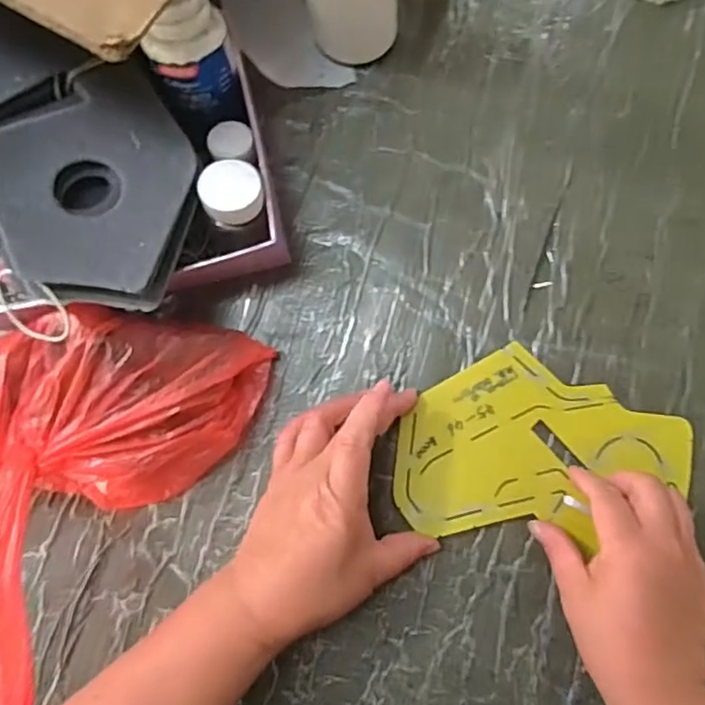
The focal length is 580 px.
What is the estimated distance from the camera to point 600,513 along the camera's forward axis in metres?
0.339

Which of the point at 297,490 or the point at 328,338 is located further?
the point at 328,338

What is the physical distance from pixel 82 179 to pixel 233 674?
288 mm

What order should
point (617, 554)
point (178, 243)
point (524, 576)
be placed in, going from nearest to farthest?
point (617, 554), point (178, 243), point (524, 576)

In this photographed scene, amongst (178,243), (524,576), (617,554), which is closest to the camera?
(617,554)

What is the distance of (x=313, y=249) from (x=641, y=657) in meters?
0.319

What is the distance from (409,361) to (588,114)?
0.765ft

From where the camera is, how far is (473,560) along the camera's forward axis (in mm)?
392

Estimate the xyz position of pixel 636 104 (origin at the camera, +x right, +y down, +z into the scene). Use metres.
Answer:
(0.220, -0.191, 0.402)

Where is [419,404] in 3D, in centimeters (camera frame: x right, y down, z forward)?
(5.0, 3.4, 40.0)

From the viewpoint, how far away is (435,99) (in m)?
0.420

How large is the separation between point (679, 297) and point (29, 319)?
42.9cm

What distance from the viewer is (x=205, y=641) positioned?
33.4cm

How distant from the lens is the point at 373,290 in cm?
41.4

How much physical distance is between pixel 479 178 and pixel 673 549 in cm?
27.3

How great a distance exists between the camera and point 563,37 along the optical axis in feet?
1.351

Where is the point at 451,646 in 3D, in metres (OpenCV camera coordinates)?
(0.068, 0.187, 0.389)

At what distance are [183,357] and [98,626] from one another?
180mm

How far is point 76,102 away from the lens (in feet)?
1.168

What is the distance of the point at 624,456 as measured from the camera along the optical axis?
0.383 m

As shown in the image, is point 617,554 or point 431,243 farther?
point 431,243

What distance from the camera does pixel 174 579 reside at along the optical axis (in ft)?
1.336

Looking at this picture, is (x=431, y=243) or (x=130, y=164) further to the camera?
(x=431, y=243)
